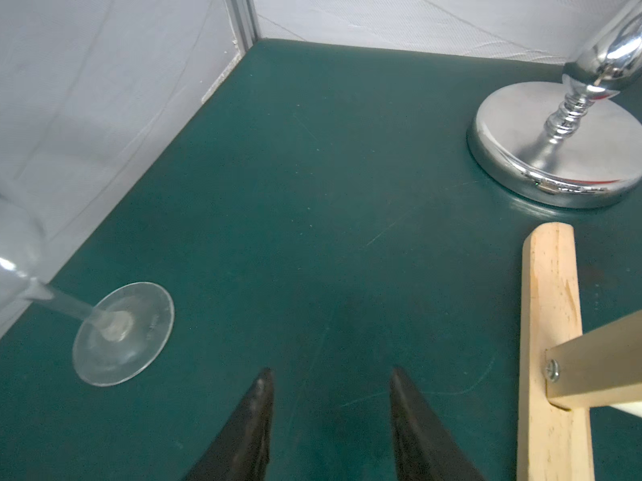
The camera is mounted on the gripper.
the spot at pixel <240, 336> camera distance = 19.4cm
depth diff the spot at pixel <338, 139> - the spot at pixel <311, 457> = 14.0cm
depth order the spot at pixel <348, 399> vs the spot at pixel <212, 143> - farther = The spot at pixel <212, 143>
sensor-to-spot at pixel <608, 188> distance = 20.6cm
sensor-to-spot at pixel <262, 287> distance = 21.2cm
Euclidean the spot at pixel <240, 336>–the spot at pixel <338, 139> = 20.9cm
